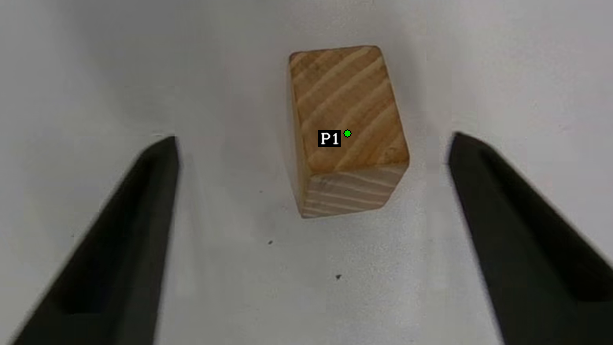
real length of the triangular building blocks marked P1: 4.7 cm.
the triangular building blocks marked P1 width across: 2.7 cm.
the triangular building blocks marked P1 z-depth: 12.7 cm.
